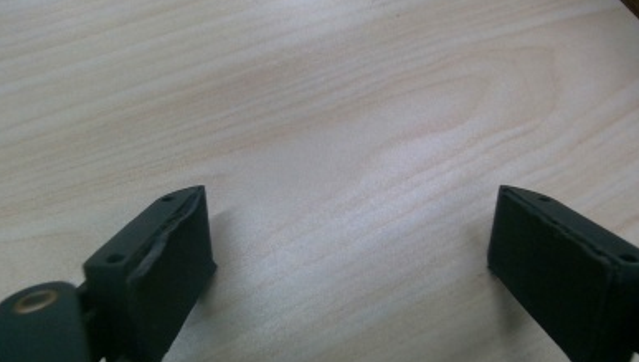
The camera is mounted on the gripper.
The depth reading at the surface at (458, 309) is 10 cm.
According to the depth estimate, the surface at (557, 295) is 7 cm from the camera.
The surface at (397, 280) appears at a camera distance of 10 cm.
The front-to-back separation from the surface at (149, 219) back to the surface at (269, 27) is 6 cm.
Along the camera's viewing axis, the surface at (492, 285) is 10 cm out.
